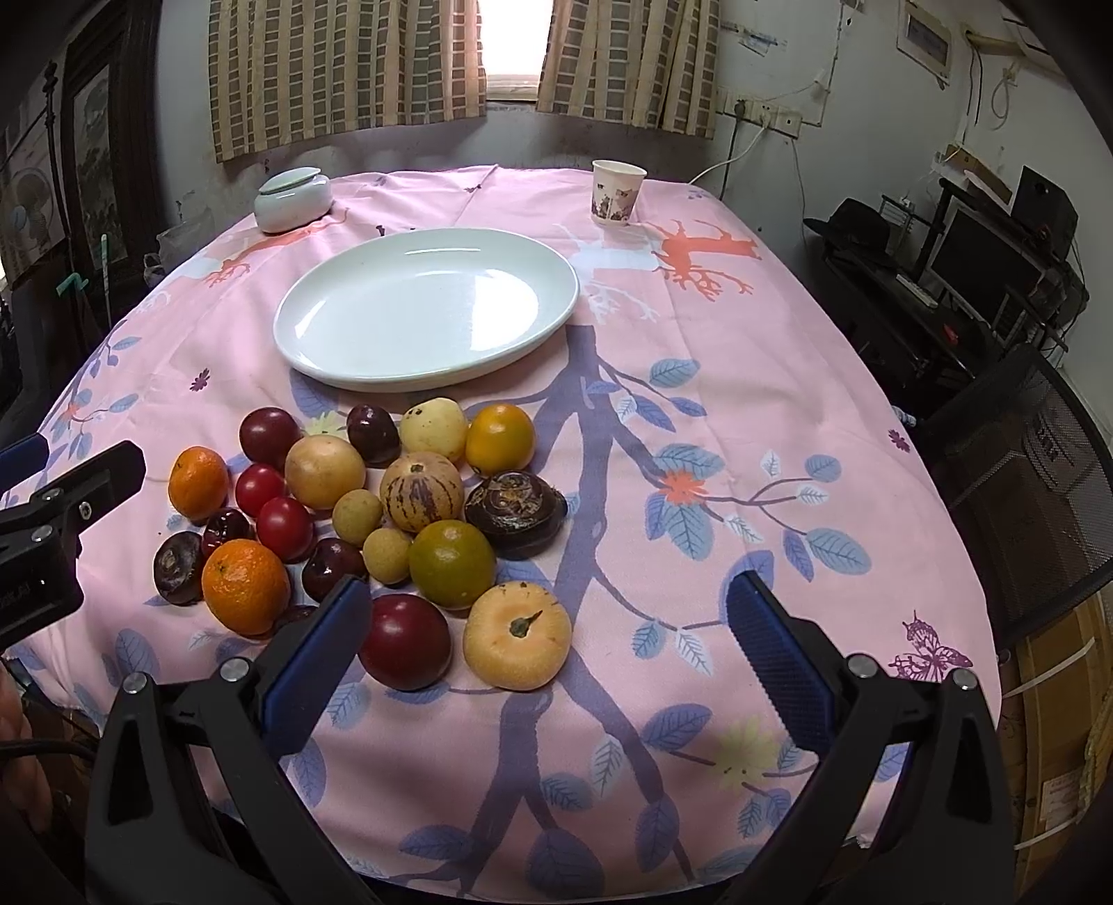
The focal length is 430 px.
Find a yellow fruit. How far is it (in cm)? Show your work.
Location: (500, 435)
Edges: (467, 439), (535, 439)
Apparent size = 535 - 467 = 68 px
Physical size ≈ 3.6 cm
Distance = focal length × physical size / apparent size = 430 × 3.6 / 68 = 22.8 cm
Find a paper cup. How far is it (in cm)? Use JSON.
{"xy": [616, 184], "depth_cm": 46.3}
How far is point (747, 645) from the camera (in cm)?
9.4
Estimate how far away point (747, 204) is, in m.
1.062
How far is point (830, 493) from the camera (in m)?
0.233
